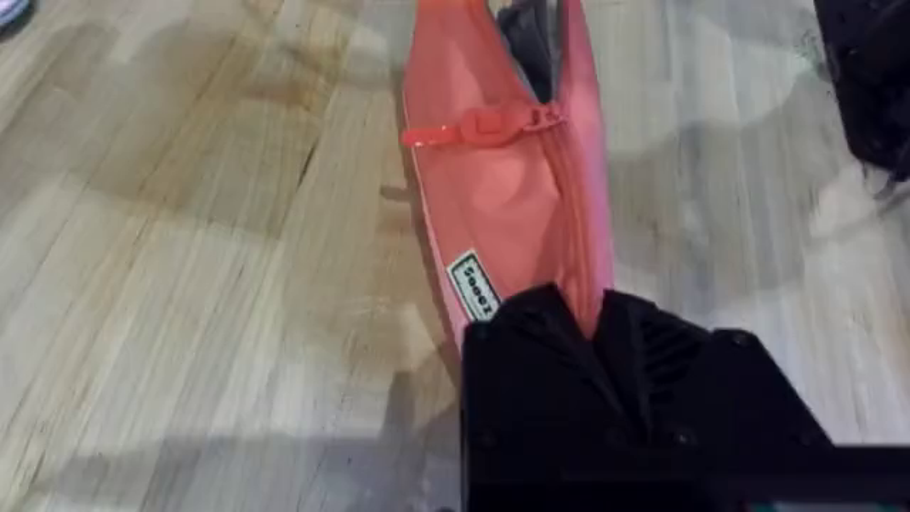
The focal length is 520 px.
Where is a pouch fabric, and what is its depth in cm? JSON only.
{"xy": [548, 233], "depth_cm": 20.5}
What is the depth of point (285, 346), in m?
0.239
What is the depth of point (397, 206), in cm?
28.4
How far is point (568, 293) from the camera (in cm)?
19.3
